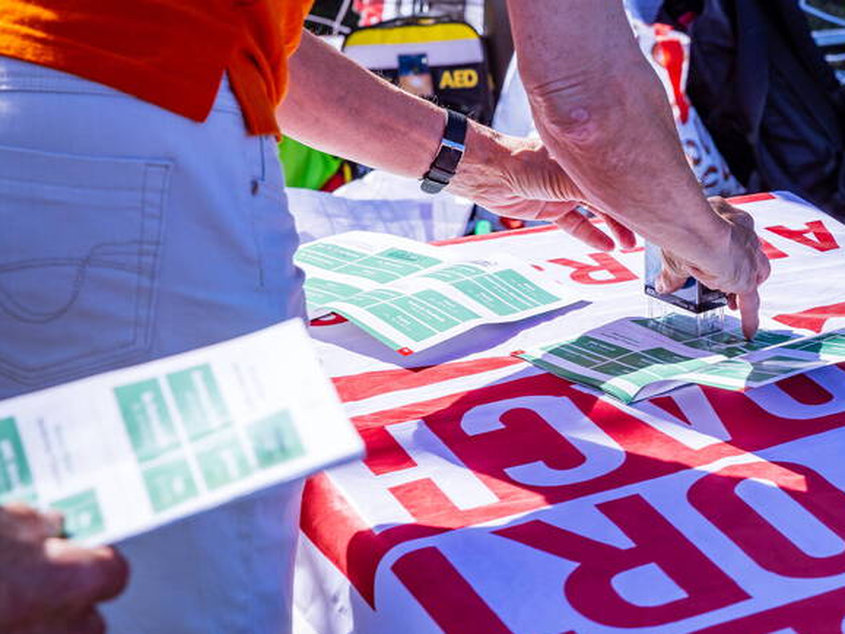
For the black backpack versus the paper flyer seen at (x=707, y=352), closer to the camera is the paper flyer.
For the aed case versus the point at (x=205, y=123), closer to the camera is the point at (x=205, y=123).
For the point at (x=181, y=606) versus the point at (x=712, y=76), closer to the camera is the point at (x=181, y=606).
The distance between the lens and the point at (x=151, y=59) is 5.1 ft.
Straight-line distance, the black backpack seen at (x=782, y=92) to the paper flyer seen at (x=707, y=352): 6.1 ft.
